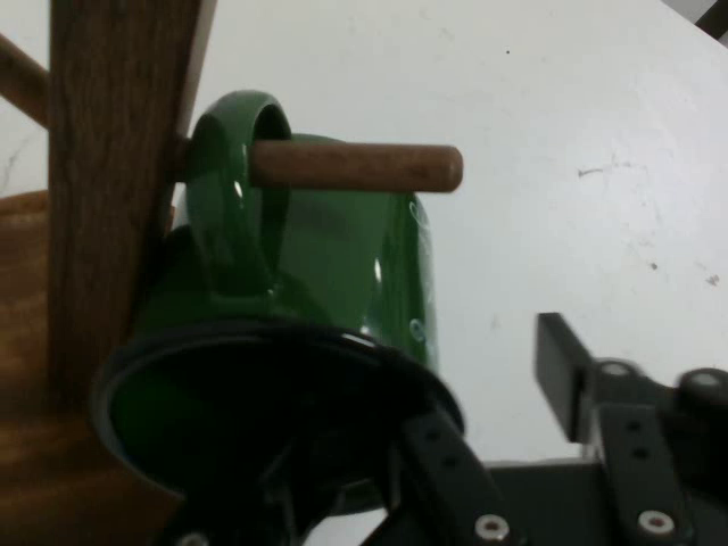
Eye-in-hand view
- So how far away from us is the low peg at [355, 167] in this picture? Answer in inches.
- 5.3 inches
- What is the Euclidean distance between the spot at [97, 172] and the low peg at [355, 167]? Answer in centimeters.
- 5.5 centimeters
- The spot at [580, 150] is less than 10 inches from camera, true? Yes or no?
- No
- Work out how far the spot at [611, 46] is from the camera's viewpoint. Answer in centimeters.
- 53.0 centimeters
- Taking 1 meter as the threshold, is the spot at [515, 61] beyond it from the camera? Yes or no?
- No
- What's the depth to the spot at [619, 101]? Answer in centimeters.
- 49.6 centimeters
